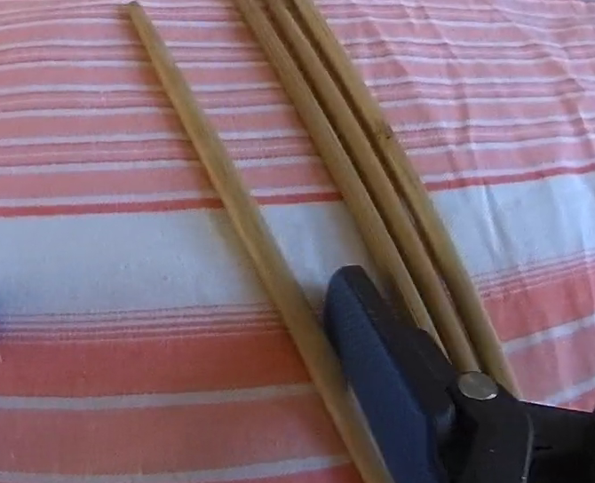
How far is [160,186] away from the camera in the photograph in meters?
0.128

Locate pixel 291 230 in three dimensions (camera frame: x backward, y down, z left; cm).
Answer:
(-13.1, -0.3, 0.1)

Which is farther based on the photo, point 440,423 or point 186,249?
point 186,249

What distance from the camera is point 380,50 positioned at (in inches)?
6.40

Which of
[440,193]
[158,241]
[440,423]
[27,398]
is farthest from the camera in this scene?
[440,193]

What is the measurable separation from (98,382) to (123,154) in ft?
0.186

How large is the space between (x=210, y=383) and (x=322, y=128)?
0.231 ft

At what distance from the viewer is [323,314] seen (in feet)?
0.405

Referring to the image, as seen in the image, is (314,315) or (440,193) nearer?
(314,315)

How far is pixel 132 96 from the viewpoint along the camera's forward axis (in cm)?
13.6

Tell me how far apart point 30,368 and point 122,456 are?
0.027 m

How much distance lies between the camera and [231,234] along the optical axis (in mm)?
126

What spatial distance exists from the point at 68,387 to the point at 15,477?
2.3cm

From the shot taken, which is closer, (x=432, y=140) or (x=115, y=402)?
(x=115, y=402)

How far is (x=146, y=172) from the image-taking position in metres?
0.128

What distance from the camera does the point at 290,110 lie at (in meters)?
0.145

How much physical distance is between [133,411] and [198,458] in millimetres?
16

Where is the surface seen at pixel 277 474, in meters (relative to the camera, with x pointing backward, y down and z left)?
(-0.107, 0.048, 0.002)

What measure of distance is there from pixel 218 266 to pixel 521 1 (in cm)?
16.3

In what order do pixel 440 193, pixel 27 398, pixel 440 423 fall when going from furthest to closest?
pixel 440 193, pixel 27 398, pixel 440 423

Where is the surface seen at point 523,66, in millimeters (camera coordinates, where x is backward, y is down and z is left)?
(-176, -56, -83)

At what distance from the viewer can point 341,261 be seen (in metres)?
0.130

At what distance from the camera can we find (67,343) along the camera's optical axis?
108 millimetres
